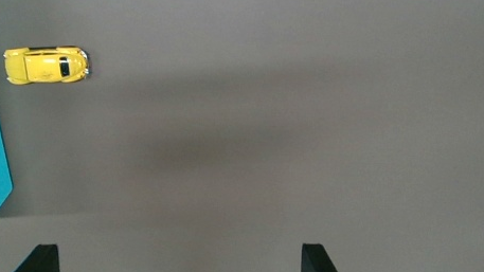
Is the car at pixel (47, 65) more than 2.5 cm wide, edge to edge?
yes
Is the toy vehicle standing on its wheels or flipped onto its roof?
It is upright, with its roof facing the camera.
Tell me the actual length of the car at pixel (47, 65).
approx. 11.1 cm
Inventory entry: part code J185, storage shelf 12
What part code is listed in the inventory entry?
The part code listed is J185.
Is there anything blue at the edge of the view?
Yes, on the left edge.
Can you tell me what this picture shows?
A yellow toy car sits on a plain grey surface near the upper left, with part of a blue object at the left edge and two dark gripper tips at the bottom.
